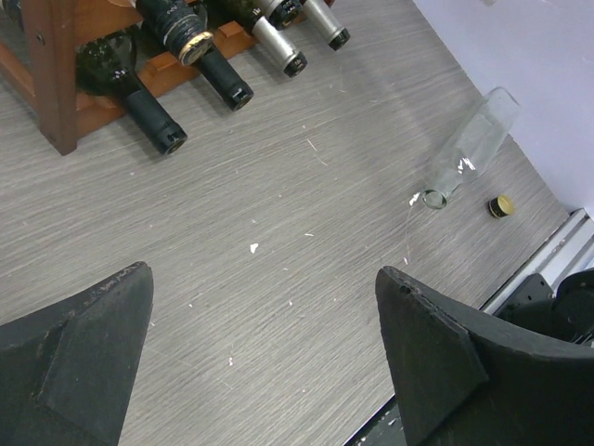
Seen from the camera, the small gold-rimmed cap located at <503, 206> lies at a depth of 56.0 centimetres.
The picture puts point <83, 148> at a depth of 34.4 centimetres.
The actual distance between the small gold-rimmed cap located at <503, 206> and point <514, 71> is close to 24.8 centimetres.
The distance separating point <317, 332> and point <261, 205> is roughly 13.5 centimetres.
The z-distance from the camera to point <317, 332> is 38.1 centimetres.
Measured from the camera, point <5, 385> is 6.4 centimetres away.
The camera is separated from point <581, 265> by 61.6 centimetres.
